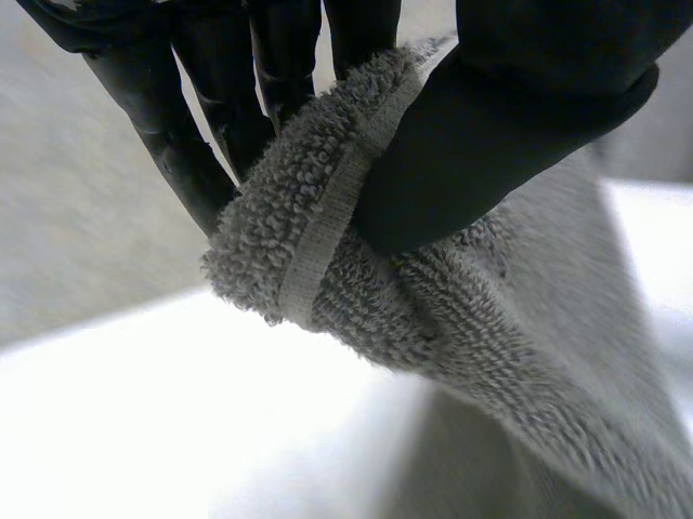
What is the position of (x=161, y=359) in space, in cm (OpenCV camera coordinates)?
(-22.0, 11.4, 50.1)

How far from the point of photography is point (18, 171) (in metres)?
0.604

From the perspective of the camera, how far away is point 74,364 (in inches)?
21.26

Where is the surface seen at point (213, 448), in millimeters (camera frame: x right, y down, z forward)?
(-104, 144, 328)

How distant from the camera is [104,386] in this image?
467mm

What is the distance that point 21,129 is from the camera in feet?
1.947

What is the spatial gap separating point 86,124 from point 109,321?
0.301m

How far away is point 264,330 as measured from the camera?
515 millimetres

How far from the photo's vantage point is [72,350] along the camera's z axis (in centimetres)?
59.0

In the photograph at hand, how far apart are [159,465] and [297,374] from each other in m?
0.136

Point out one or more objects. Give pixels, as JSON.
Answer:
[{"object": "towel", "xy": [325, 227]}]

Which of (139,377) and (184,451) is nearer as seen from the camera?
(184,451)

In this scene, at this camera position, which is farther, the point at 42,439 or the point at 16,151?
the point at 16,151

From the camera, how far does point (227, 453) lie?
1.049ft

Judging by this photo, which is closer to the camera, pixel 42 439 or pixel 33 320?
pixel 42 439

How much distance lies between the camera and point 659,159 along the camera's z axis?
3.374ft

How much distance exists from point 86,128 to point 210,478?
0.556 metres

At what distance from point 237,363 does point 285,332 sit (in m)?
0.069
